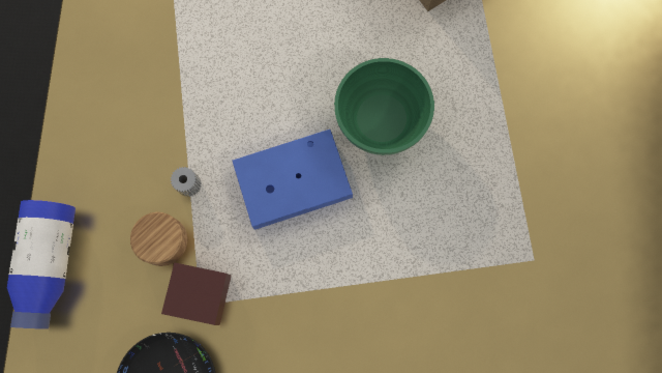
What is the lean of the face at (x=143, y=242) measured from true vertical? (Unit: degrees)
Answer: 90
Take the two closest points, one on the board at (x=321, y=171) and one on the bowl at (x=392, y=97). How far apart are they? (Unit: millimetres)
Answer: 13
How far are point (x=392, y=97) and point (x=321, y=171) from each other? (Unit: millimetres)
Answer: 100
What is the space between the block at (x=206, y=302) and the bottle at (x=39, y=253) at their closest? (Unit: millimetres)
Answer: 91
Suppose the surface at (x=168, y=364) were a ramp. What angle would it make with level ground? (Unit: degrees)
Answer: 0
